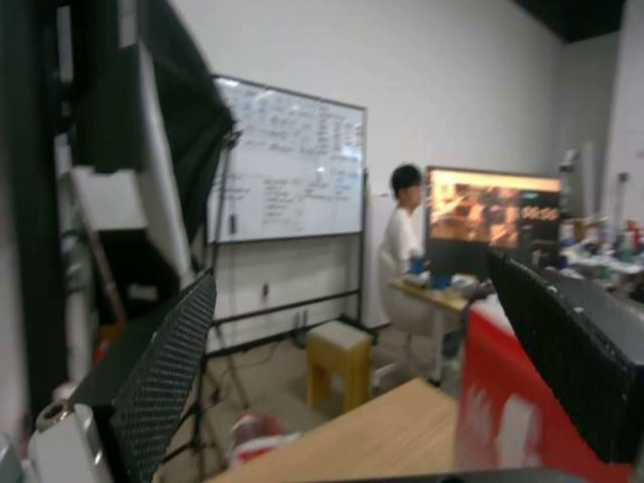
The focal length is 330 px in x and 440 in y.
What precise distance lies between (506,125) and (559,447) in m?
5.209

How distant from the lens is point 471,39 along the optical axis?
13.031ft

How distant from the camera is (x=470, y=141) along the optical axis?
4.188 m

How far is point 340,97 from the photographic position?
116.04 inches

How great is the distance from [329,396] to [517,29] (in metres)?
4.684

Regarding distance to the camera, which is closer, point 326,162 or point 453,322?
point 453,322

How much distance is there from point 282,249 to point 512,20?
410.0 cm

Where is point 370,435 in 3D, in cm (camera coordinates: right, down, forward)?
(10.5, 30.0, 68.6)

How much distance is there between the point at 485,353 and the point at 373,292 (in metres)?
3.016

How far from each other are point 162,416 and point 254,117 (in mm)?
2455

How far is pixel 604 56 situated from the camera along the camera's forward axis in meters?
4.774

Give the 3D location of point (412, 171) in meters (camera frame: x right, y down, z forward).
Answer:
(0.668, -0.405, 2.388)

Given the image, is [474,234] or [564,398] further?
[474,234]

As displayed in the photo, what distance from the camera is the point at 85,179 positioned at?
2033 mm

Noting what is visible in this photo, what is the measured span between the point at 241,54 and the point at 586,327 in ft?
8.660

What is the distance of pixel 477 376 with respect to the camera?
35.9 cm

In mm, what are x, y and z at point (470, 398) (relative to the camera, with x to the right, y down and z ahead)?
(171, 131, 370)

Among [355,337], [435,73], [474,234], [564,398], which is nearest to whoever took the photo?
[564,398]

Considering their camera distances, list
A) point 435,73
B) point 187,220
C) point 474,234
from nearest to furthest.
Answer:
point 187,220, point 474,234, point 435,73

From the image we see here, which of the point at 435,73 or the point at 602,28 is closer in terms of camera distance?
the point at 435,73

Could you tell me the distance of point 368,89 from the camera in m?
3.134

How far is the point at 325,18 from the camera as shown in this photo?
2.781 metres

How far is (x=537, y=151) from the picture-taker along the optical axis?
17.333 ft
